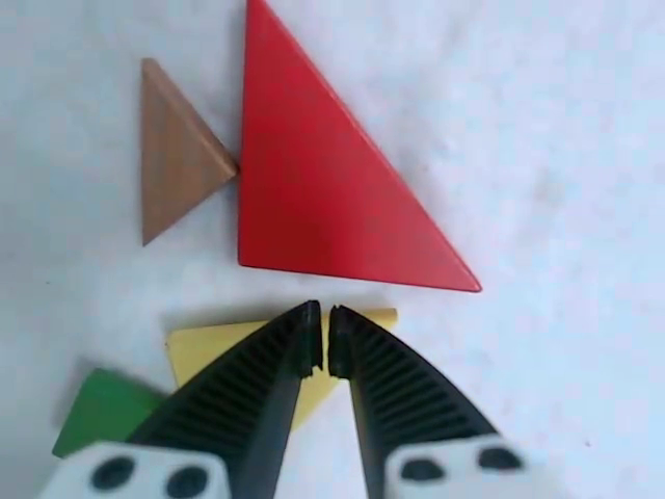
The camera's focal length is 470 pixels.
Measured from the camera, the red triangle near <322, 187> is 12cm away.
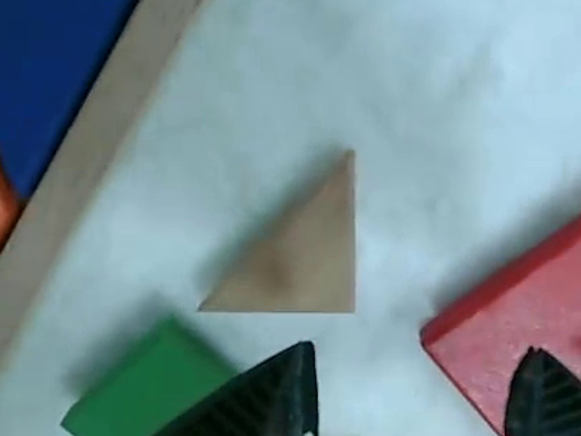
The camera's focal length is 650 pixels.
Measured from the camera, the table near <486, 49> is 12cm away.
